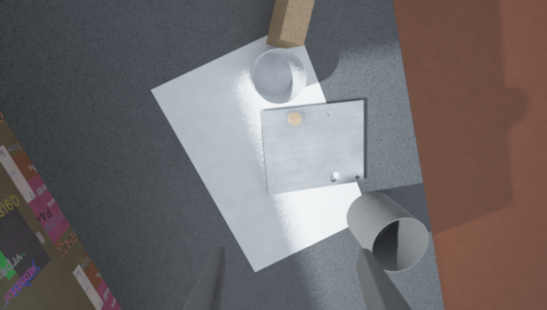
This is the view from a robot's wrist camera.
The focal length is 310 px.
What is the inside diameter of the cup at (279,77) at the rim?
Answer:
about 6.9 centimeters
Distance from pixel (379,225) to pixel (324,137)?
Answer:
about 15.8 centimeters
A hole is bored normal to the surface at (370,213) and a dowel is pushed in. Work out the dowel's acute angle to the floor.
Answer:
about 0 deg
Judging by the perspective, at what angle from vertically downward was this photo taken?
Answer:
about 19 deg
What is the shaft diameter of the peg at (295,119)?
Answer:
about 2.0 centimeters
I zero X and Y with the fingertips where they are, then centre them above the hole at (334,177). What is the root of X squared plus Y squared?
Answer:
about 19.9 centimeters
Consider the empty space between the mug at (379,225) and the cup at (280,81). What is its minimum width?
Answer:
about 22.6 centimeters
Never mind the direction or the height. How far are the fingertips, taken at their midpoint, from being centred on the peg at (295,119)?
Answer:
about 8.9 centimeters
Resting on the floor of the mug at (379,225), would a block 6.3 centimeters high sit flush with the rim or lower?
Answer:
yes
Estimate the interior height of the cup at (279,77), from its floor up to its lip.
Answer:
about 7.0 centimeters
